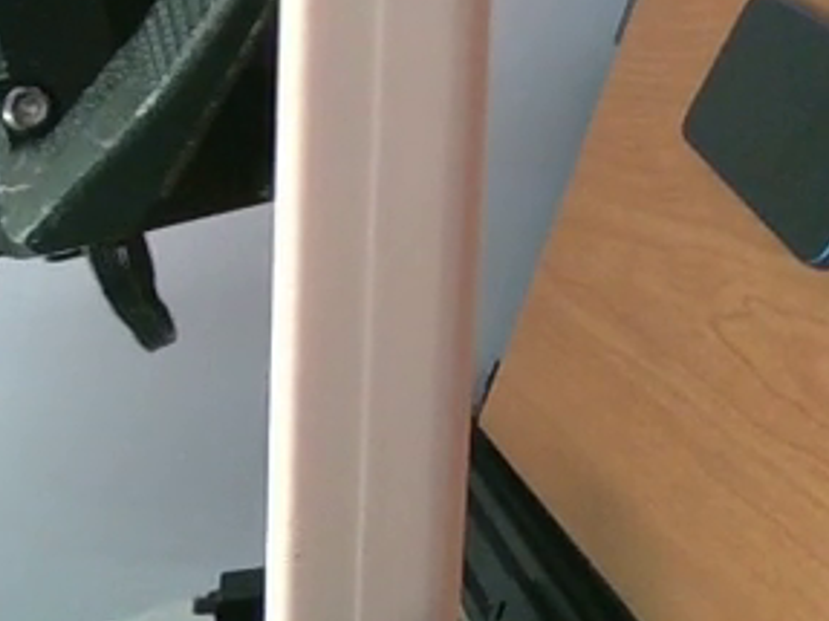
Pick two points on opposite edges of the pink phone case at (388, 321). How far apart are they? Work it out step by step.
Physical size ≈ 1.1 cm
Edges: (273, 318), (475, 324)
Size in the image = √((475 - 273)² + (324 - 318)²) = 202 px
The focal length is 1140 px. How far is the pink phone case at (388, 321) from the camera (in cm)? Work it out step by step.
Depth = focal length · physical size / size in the image = 1140 · 1.1 / 202 = 6.2 cm
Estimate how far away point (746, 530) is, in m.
0.395
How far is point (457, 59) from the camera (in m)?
0.060
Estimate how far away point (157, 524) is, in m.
0.724
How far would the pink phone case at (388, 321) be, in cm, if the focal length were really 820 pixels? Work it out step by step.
Depth = focal length · physical size / size in the image = 820 · 1.1 / 202 = 4.5 cm
